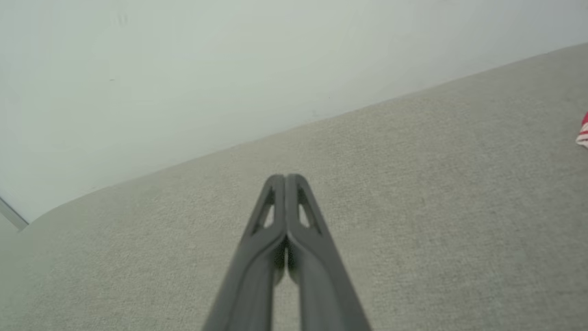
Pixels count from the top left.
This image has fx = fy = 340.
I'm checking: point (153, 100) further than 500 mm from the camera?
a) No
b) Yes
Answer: b
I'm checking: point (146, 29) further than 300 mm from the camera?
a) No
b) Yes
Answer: b
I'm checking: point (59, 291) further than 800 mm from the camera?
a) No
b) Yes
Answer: a
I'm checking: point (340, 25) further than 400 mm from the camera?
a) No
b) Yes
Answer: b
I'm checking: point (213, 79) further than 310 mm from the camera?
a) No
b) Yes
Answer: b
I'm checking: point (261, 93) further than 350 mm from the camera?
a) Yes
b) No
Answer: a
